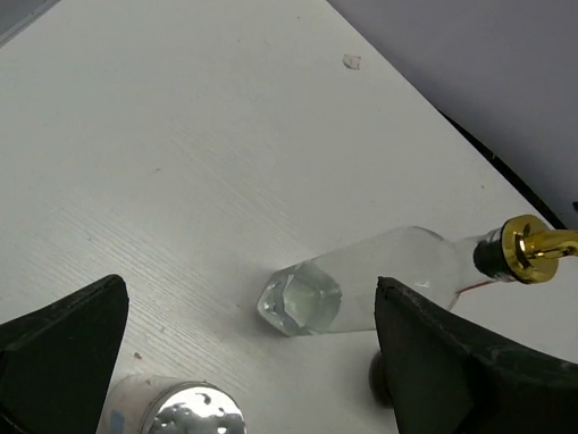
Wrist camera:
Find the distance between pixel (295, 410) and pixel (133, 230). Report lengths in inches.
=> 8.9
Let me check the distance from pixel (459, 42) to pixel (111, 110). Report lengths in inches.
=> 17.4
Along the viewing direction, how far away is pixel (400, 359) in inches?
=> 4.7
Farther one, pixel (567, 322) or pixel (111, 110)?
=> pixel (567, 322)
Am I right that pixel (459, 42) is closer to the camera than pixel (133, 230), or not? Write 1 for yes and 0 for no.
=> 0
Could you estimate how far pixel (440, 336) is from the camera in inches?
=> 3.7
